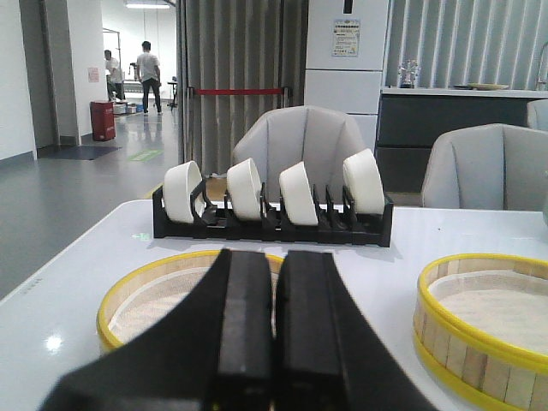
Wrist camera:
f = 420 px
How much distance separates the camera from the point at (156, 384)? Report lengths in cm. Around 6.4 cm
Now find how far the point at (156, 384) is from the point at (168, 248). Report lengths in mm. Around 628 mm
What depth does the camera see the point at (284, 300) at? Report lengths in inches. Around 3.7 in
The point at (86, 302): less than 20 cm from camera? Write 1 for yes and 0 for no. 0
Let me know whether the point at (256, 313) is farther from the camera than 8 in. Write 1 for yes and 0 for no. 0
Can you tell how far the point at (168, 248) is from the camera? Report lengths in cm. Around 67.0 cm
